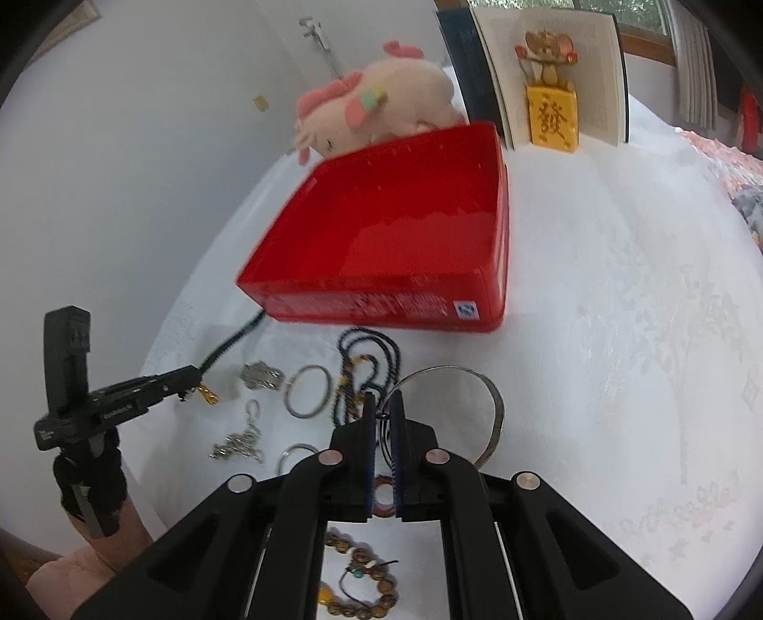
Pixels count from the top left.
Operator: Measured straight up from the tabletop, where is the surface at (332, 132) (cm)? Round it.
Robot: Around 8 cm.
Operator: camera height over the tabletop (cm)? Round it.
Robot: Around 19 cm.
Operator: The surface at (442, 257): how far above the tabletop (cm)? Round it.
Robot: Around 0 cm.
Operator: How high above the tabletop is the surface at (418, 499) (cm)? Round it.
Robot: Around 11 cm.
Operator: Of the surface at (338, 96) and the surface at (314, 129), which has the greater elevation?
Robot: The surface at (338, 96).
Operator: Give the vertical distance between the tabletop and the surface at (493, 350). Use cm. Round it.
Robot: Around 0 cm.
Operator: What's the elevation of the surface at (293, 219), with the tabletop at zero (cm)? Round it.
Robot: Around 5 cm.
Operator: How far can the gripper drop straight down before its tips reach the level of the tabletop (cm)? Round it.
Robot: Around 7 cm.
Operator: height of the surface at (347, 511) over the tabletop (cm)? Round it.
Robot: Around 12 cm.
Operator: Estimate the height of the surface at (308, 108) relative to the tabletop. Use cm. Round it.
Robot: Around 13 cm.
